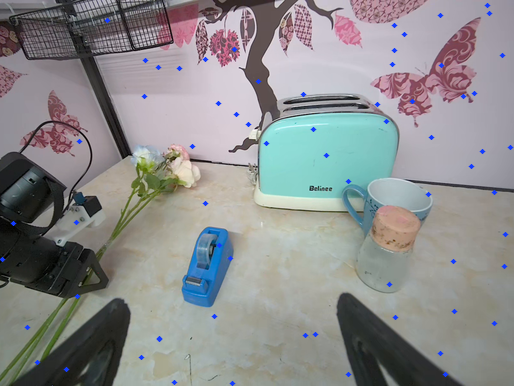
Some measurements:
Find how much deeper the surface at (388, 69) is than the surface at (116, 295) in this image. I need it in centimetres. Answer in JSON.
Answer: {"result_cm": 14.0}
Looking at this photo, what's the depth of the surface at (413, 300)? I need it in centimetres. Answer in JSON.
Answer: {"result_cm": 34.5}
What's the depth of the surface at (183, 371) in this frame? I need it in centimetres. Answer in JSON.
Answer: {"result_cm": 27.9}
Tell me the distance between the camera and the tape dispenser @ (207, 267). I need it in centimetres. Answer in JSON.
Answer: {"result_cm": 35.8}
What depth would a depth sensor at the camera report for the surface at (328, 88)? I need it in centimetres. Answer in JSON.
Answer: {"result_cm": 54.8}
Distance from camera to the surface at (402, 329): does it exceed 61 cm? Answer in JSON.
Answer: {"result": false}
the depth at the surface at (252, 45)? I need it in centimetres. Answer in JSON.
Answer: {"result_cm": 53.7}
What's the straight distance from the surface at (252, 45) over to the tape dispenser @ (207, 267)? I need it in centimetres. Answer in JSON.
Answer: {"result_cm": 50.2}
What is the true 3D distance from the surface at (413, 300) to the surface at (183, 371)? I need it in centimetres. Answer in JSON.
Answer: {"result_cm": 33.5}
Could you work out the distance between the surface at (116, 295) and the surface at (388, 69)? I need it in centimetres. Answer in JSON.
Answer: {"result_cm": 69.6}
